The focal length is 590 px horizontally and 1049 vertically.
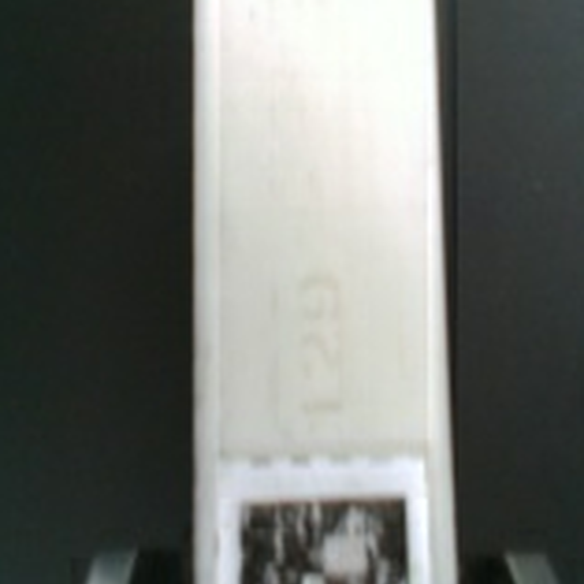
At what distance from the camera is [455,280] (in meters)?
0.13

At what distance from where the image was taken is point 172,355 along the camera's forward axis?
0.14 meters

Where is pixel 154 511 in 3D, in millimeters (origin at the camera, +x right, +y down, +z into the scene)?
(-32, 29, 137)

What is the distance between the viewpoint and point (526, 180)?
0.425 ft

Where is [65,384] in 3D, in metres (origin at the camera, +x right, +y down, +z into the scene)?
(-0.054, 0.012, 0.140)

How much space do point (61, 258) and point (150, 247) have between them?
2.2 centimetres

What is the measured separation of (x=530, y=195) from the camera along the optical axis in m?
0.13

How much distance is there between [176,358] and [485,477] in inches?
2.80

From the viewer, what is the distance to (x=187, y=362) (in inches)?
5.38

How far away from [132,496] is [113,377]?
0.054ft

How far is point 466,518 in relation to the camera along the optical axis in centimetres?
13.0

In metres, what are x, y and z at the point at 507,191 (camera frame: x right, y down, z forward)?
(0.047, -0.012, 0.130)

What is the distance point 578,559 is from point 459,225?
1.88 inches

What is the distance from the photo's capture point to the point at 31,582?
0.14m

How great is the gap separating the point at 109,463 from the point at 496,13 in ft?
0.35

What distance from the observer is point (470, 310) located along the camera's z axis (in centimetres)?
13.1

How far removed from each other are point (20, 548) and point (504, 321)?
116 mm

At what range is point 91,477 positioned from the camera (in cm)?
13.9
